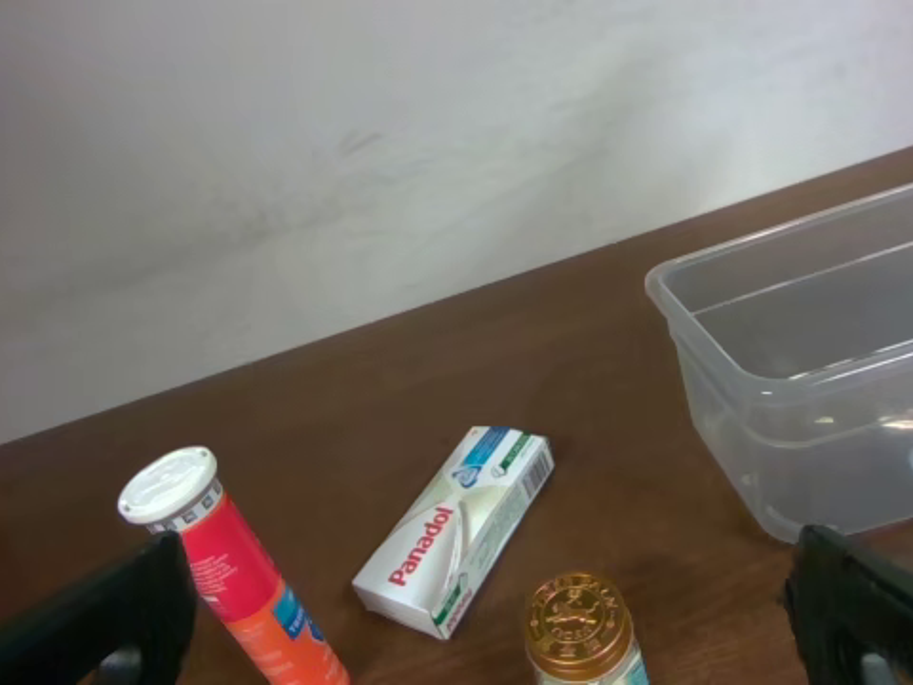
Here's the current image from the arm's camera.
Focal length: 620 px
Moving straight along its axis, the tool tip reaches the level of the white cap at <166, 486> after 9.0 centimeters.
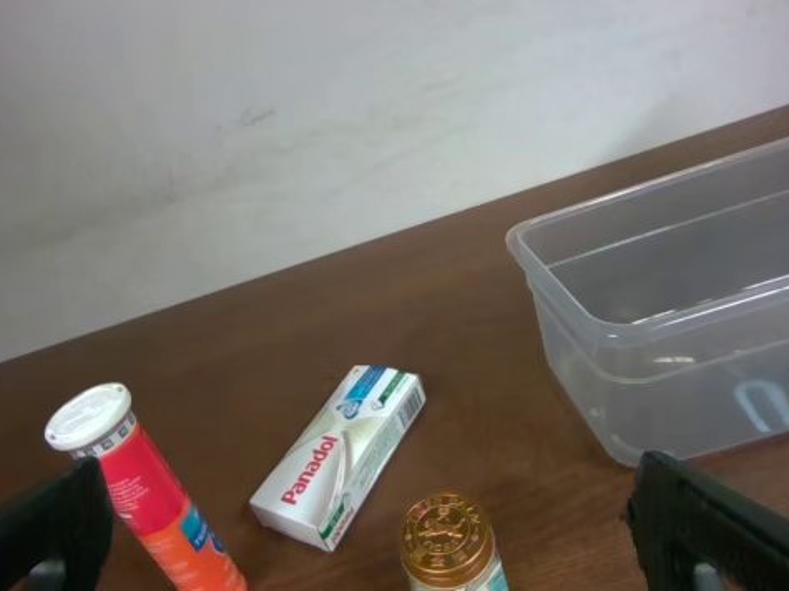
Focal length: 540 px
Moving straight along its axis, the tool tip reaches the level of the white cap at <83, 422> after 8.7 centimeters.
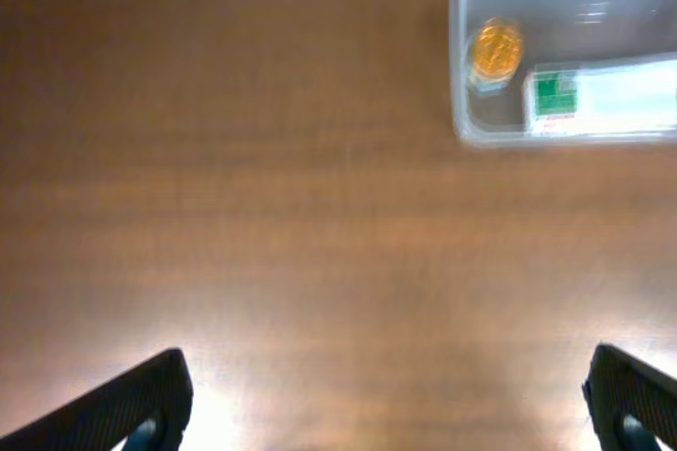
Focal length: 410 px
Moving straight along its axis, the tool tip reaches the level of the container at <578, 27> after 33.2 centimeters.
